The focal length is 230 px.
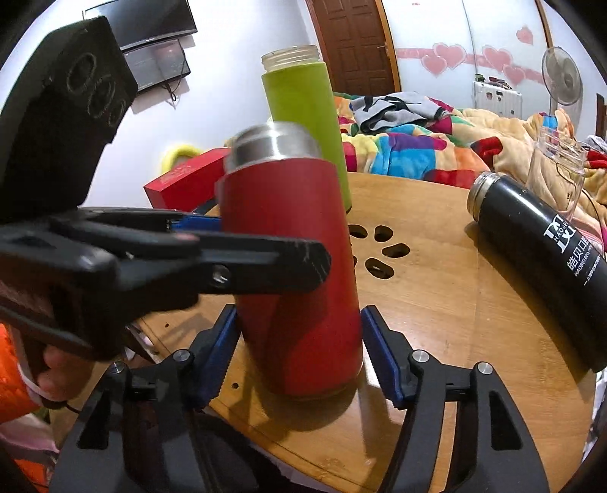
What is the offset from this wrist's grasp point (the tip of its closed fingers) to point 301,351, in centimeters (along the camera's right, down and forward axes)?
(0.1, 0.5, -3.7)

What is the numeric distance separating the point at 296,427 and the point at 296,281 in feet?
0.324

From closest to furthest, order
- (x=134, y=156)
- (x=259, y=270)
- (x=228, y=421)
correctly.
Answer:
(x=259, y=270)
(x=228, y=421)
(x=134, y=156)

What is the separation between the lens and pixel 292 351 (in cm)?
9.3

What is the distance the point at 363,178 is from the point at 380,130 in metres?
0.424

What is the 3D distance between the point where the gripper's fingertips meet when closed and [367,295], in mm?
66

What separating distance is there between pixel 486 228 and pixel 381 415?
17.8 centimetres

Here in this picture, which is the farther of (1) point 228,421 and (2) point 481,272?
(2) point 481,272

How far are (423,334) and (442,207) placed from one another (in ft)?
0.532

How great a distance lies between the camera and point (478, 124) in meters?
0.607

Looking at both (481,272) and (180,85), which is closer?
(481,272)

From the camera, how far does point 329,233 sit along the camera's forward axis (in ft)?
0.314

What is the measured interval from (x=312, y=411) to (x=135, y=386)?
10.0 cm

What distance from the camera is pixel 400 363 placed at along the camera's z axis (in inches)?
2.72

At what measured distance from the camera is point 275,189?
8.9 centimetres

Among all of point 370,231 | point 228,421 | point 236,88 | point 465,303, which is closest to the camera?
point 228,421

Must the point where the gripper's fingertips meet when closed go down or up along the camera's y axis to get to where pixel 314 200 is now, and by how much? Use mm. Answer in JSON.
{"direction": "up", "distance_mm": 57}

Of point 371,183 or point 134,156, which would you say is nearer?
point 371,183

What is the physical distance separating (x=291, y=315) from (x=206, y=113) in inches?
63.97

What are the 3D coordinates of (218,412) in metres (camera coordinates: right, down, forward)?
(-0.054, 0.108, 0.124)

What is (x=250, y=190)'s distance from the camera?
0.294ft

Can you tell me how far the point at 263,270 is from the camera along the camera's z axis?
0.067 metres

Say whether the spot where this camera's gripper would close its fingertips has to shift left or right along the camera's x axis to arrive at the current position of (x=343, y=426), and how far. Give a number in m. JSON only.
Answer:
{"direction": "right", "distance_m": 0.025}

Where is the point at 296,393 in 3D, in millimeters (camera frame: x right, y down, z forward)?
(0, 66, 96)

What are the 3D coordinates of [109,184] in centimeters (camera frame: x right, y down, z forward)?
(-97.3, -35.0, 88.5)

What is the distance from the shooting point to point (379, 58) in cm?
179.0

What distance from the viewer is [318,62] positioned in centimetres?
15.4
